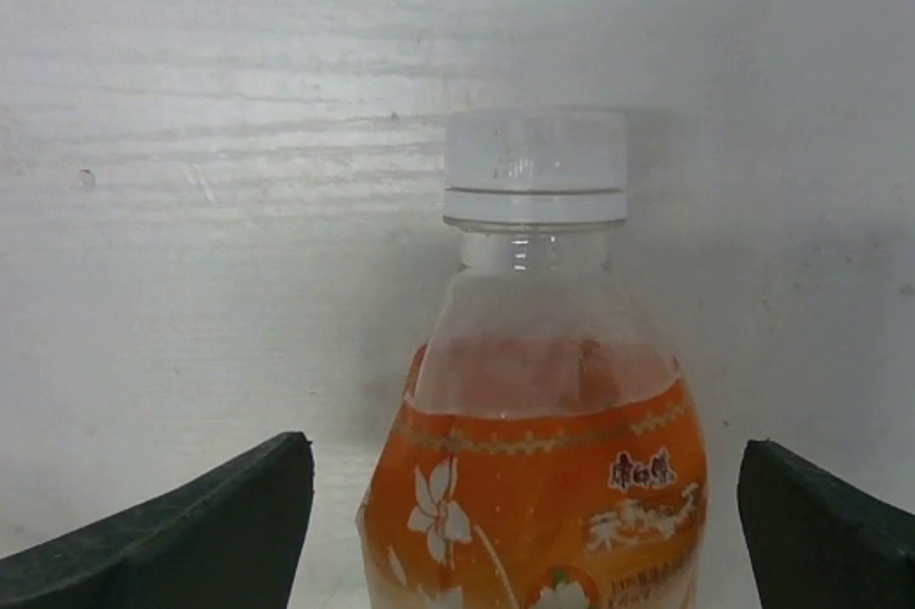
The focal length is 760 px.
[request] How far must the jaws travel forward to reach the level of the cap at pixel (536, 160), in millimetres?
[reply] 15
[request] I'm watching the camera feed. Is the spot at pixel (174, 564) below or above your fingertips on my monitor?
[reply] Below
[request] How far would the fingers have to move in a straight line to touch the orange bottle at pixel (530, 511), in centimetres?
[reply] 3.7
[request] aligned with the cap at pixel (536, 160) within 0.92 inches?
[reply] No
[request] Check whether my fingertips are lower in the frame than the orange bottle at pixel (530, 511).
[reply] No
